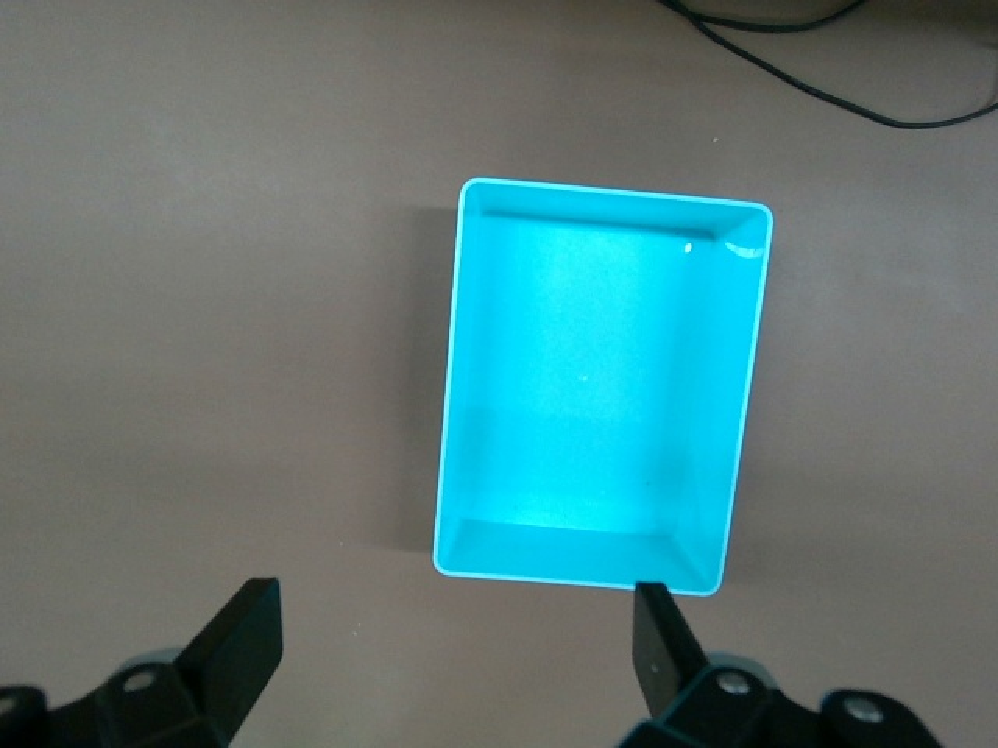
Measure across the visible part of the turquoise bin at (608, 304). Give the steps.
True size ≈ 31.6 cm
Edge pixels: (582, 584), (618, 191)
Size in the image = √((618 - 582)² + (584 - 191)²) = 395 px
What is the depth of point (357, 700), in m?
0.622
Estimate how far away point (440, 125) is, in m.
0.548
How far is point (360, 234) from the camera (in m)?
0.561
